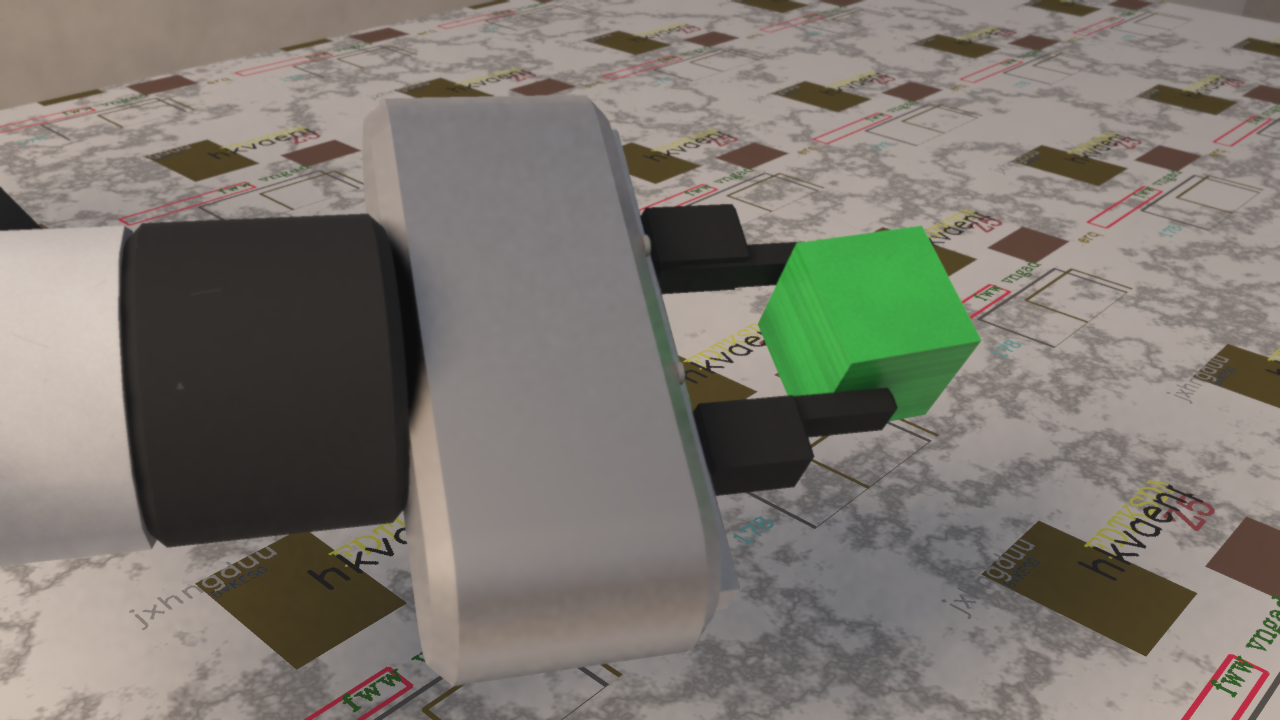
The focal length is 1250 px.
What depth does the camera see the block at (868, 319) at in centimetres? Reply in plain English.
It's 28.3 centimeters away.
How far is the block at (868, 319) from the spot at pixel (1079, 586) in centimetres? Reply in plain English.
They're about 21.2 centimeters apart.
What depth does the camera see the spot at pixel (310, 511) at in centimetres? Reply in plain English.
24.8 centimeters, roughly.
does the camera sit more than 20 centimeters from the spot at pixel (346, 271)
Yep
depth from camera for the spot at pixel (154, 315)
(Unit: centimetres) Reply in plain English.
Somewhere near 23.0 centimeters.
